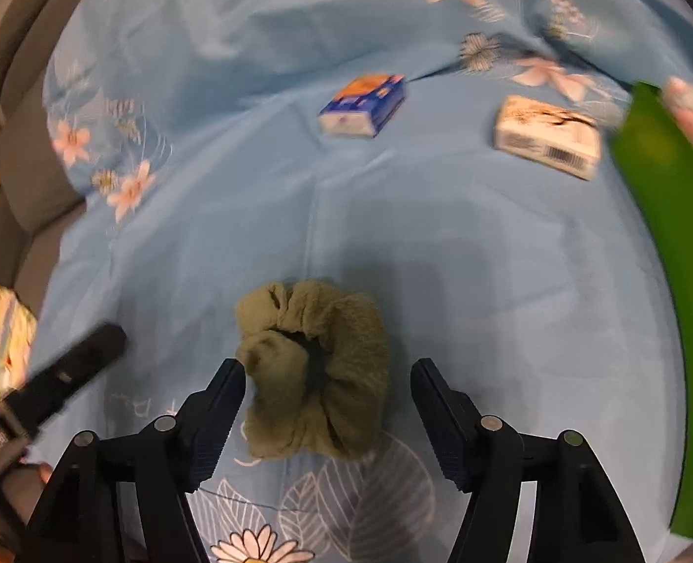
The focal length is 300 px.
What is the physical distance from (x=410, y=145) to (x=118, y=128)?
1.455 feet

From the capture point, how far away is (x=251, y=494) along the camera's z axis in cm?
13.4

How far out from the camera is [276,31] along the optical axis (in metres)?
0.230

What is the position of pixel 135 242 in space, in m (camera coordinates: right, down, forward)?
(-0.235, -0.045, 0.278)

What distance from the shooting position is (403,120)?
8.96 inches

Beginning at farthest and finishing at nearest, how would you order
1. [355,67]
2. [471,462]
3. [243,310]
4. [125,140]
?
1. [125,140]
2. [355,67]
3. [243,310]
4. [471,462]

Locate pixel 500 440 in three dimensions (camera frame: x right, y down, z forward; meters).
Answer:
(0.042, 0.042, 0.066)

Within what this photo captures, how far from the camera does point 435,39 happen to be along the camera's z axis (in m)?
0.219

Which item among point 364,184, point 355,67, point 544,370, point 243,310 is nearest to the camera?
point 544,370

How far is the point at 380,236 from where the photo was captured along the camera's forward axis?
18.2cm

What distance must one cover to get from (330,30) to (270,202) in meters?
0.198

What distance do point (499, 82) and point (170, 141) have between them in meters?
0.436

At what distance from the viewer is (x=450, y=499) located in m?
0.108

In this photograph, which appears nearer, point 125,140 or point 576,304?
point 576,304

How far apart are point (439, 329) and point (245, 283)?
0.131 m

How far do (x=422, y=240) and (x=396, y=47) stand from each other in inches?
8.92

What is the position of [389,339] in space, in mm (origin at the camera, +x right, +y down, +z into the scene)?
(22, 30, 153)

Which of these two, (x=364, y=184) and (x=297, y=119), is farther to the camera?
(x=297, y=119)

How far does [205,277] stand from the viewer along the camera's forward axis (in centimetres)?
21.8

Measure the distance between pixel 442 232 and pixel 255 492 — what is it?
0.185 metres

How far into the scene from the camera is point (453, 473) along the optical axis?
71 mm

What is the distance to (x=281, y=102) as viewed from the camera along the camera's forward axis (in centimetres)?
31.6

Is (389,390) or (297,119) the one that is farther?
(297,119)
